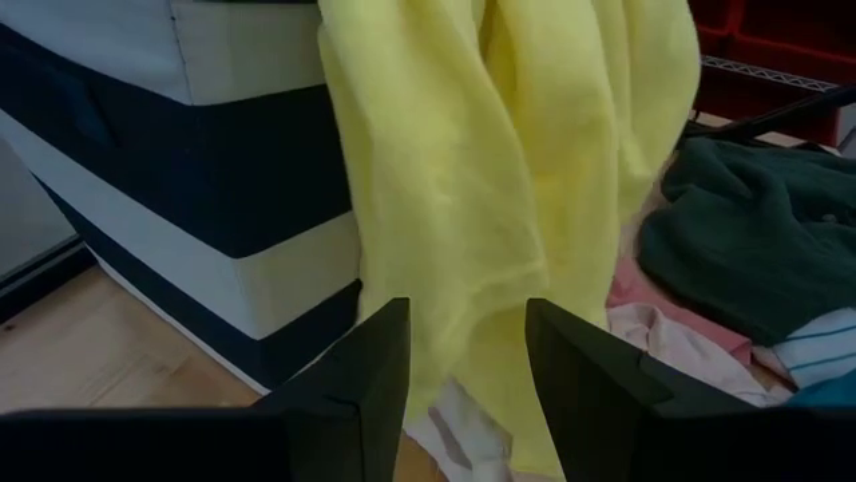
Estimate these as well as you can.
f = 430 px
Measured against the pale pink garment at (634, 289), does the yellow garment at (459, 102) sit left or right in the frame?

Left.

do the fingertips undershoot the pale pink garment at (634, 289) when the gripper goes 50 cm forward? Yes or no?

No.

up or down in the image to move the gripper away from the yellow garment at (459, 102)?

Down.

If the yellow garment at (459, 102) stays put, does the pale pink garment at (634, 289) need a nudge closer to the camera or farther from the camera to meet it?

Closer.

